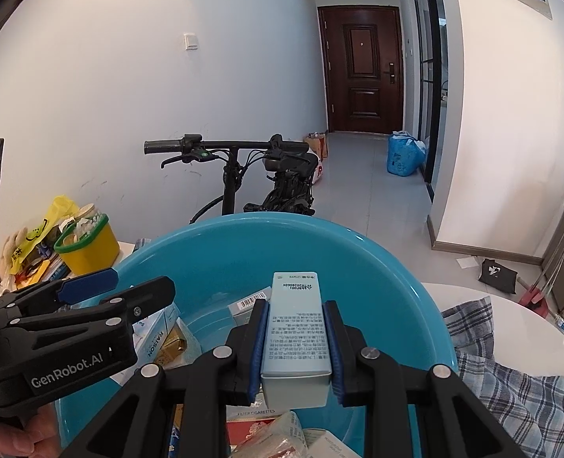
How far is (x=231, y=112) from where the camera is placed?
132.3 centimetres

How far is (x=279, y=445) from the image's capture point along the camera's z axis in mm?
82

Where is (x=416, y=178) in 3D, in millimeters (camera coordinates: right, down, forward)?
(1324, -522, 2119)

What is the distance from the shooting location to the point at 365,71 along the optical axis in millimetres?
2924

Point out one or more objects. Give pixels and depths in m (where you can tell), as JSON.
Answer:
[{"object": "pale blue box", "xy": [296, 336], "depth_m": 0.095}, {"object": "red-and-white cigarette pack", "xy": [250, 425], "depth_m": 0.144}, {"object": "worktop", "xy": [530, 324]}]

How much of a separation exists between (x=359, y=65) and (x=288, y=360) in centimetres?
394.0

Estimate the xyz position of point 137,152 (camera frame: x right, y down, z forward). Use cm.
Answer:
(-55.7, -30.1, 78.6)

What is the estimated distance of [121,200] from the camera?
0.749 metres

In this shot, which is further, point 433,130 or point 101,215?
point 433,130

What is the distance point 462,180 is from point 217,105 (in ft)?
4.582

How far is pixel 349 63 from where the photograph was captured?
2925 mm

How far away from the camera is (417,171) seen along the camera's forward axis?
225.6 cm

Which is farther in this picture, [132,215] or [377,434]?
[132,215]

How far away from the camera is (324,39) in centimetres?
281.0

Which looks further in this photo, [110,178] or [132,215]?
[132,215]

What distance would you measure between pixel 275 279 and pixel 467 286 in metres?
1.411

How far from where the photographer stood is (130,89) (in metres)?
0.670

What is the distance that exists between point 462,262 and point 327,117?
316.2cm
